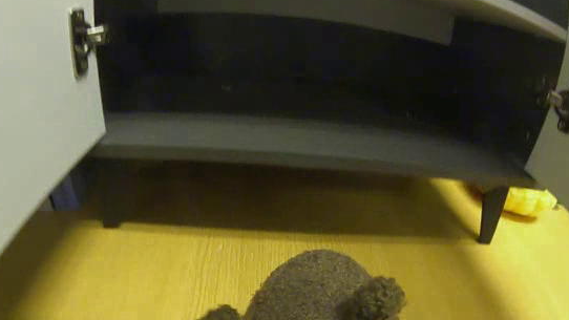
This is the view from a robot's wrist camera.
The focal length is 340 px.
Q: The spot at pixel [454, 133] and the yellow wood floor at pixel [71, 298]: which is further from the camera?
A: the spot at pixel [454, 133]
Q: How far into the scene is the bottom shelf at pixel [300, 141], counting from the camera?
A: 305 mm
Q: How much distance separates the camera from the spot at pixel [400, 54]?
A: 518 mm
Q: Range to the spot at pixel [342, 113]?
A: 388 mm
